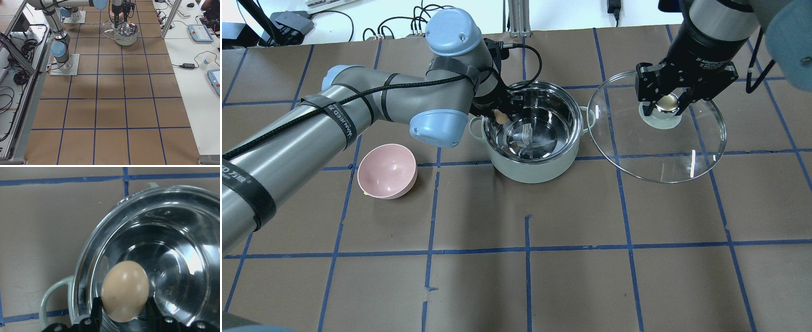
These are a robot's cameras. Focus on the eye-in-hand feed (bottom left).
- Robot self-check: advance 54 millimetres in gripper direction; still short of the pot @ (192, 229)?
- Yes.
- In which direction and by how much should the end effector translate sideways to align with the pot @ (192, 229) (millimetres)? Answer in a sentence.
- My estimate is 111 millimetres right.
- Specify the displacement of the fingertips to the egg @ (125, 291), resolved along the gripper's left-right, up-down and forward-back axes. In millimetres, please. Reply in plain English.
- 0 millimetres right, 22 millimetres up and 16 millimetres back in the hand's frame.
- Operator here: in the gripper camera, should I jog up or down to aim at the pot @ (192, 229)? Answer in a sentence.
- Nudge it up.
